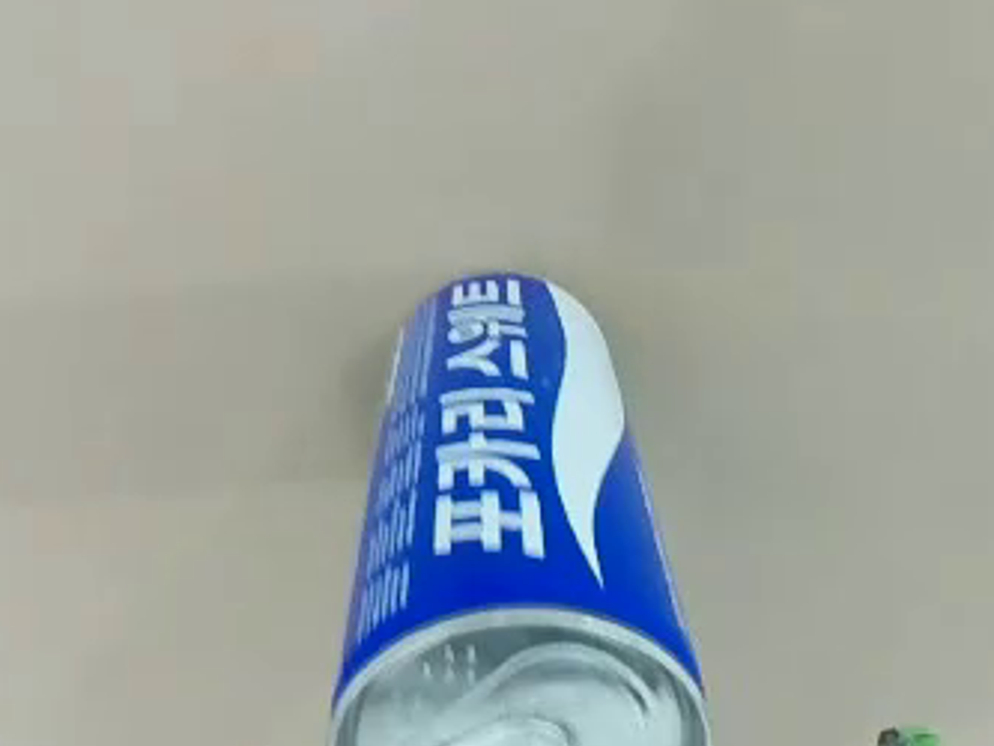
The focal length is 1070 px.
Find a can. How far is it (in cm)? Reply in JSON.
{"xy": [517, 735], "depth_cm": 13.8}
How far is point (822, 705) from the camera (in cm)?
31.5
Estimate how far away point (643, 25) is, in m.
0.218
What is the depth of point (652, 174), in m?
0.235
